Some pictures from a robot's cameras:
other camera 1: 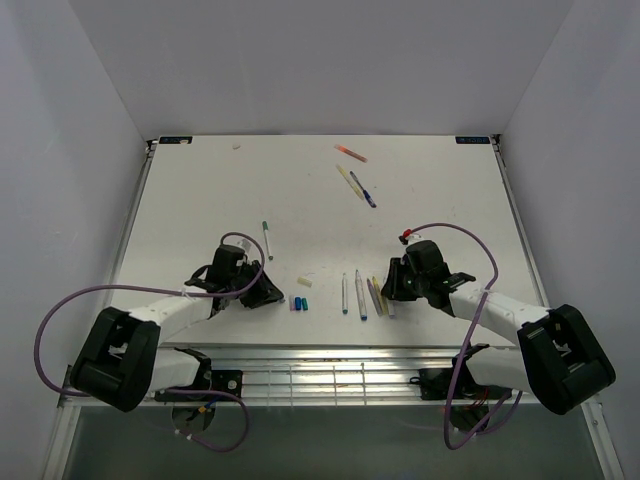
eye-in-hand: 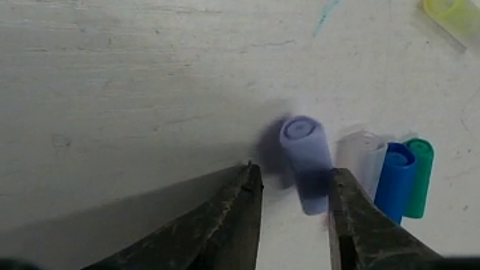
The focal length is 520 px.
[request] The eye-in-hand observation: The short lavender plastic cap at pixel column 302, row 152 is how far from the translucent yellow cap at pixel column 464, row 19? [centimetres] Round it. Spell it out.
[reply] Seven centimetres
